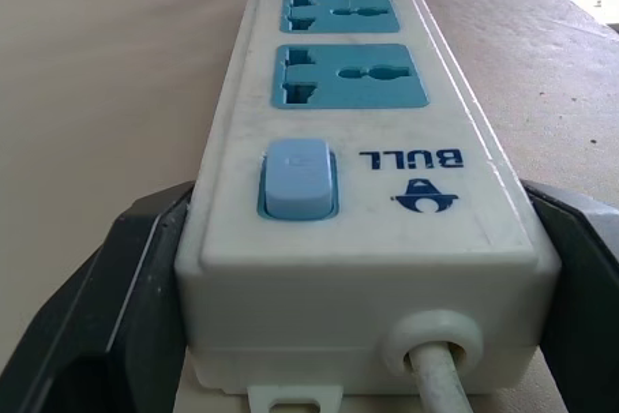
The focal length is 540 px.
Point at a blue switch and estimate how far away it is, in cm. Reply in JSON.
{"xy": [297, 179], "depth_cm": 8.5}
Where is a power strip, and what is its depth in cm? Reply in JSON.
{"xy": [361, 226], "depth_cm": 8.0}
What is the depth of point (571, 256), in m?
0.075
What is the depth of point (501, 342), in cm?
8.4
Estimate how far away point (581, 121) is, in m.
0.167
